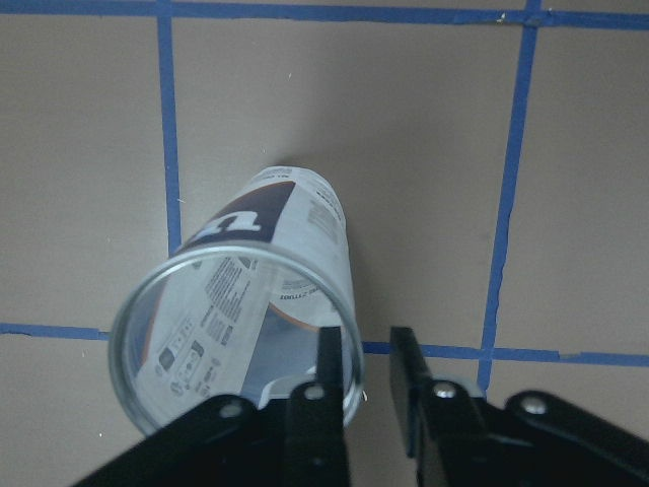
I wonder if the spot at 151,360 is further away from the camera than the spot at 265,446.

yes

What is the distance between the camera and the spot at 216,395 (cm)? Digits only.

11

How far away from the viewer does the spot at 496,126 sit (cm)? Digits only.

32

